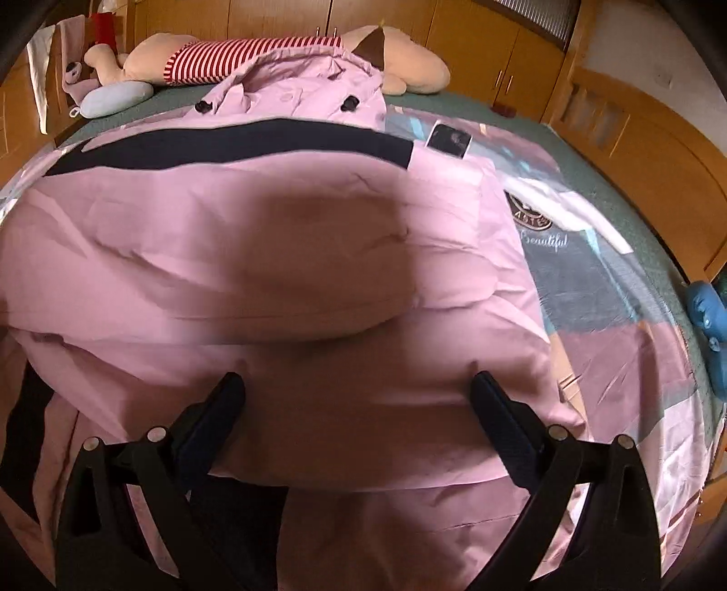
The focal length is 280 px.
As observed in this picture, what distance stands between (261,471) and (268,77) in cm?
47.6

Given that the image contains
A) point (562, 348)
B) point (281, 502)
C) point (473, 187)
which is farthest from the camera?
point (562, 348)

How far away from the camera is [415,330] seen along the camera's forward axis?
0.373ft

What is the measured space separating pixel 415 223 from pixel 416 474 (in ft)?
0.350

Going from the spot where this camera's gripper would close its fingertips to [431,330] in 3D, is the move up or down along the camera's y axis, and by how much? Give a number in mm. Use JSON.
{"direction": "up", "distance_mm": 23}

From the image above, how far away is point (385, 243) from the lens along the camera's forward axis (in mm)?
116

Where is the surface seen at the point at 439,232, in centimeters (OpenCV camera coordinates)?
(3.8, -3.1, 12.7)

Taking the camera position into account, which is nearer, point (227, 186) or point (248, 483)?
point (248, 483)

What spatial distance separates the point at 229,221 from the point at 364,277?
6.4 centimetres

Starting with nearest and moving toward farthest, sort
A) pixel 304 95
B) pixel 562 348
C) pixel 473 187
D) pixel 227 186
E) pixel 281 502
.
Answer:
1. pixel 281 502
2. pixel 227 186
3. pixel 473 187
4. pixel 562 348
5. pixel 304 95

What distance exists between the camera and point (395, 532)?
76mm

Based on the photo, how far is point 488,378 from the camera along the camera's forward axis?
9.6cm

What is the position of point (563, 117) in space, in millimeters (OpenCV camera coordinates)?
(963, -851, 847)

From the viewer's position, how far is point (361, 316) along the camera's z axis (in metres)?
0.104

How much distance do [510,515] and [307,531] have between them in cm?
8.0

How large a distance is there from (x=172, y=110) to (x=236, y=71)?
33.1 cm

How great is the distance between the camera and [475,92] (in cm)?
90.0

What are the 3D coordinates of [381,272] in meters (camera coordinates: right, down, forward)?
(0.008, -0.010, 0.110)

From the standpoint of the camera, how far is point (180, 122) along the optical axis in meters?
0.145

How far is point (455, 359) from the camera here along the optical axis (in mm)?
111

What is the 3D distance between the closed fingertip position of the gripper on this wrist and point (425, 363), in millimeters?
34

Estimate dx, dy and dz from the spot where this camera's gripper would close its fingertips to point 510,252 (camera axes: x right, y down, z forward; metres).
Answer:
(0.097, -0.066, 0.034)

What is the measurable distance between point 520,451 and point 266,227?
0.125 metres

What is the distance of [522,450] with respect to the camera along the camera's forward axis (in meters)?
0.064

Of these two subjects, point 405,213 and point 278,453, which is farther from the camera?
point 405,213

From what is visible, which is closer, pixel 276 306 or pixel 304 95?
pixel 276 306

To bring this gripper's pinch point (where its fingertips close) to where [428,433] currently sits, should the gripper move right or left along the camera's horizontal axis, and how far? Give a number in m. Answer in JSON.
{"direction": "right", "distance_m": 0.025}
